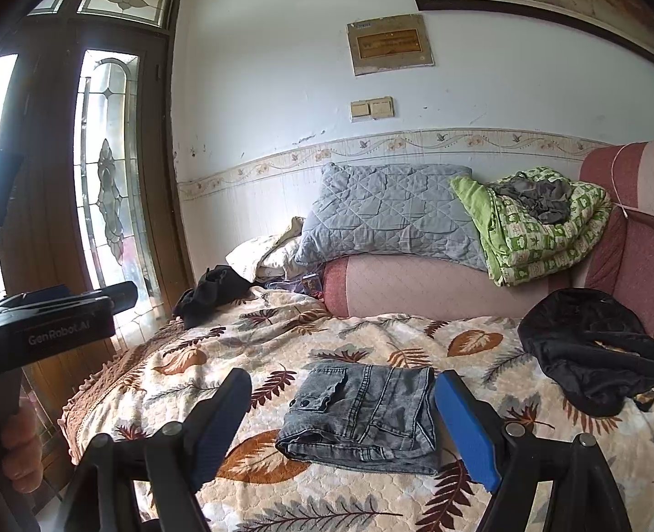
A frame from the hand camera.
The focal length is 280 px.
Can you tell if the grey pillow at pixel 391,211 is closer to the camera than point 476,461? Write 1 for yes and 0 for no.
0
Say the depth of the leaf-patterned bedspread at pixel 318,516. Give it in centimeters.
roughly 23.7 cm
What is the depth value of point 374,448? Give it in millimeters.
roughly 311 mm
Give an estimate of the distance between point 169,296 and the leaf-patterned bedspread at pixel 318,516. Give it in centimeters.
roughly 133.2 cm
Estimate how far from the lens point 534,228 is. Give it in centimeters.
roughly 55.9 cm
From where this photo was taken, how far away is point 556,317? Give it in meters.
roughly 0.508 m
